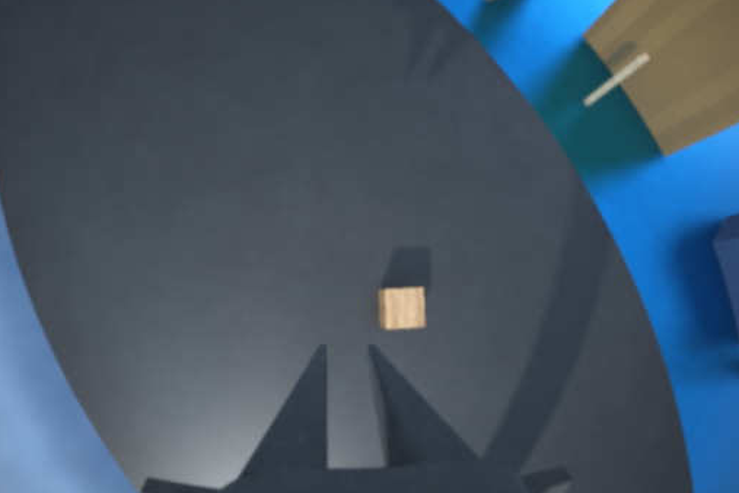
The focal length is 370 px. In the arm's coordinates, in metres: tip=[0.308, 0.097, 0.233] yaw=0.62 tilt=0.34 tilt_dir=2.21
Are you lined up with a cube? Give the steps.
Cube: pixel (401, 308)
Spot straight below the gripper: (335, 320)
Error right in the picture ≈ 0.055 m
Error up in the picture ≈ 0.013 m
Picture right, in the arm's axes = (cos(yaw), sin(yaw)) = (cos(0.62), sin(0.62)) = (0.814, 0.581)
Picture up, in the arm's axes = (-sin(yaw), cos(yaw)) = (-0.581, 0.814)
Move = error right · picture right + error up · picture up = 0.055 · (0.814, 0.581) + 0.013 · (-0.581, 0.814) = (0.037, 0.043) m
New position = tip + move = (0.308, 0.097) + (0.037, 0.043) = (0.345, 0.140) m
Distance to move = √(0.037² + 0.043²) = 0.057 m
Lined up (within 0.02 m)? 0.057 ≥ 0.02, so no
